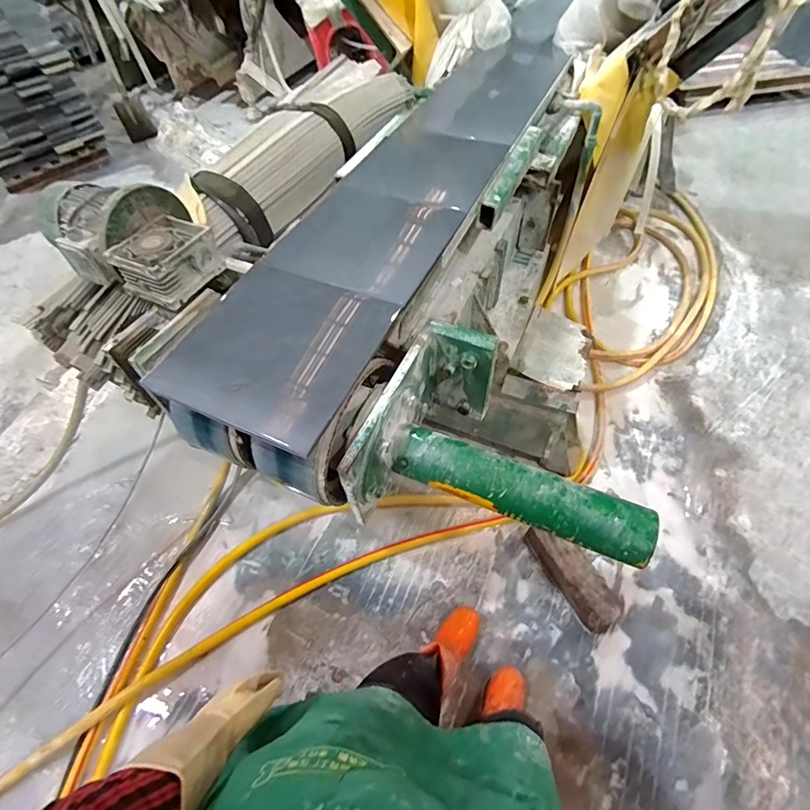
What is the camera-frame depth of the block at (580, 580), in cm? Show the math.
Edges: (530, 527), (613, 626)
Actual span parallel to the image plane ≈ 35.8 cm
Span in pixels = √((613 − 530)² + (626 − 527)²) = 129 px
Focal length ≈ 440 px
Distance from the camera = focal length × actual span / span in pixels = 440 × 35.8 / 129 = 122.1 cm
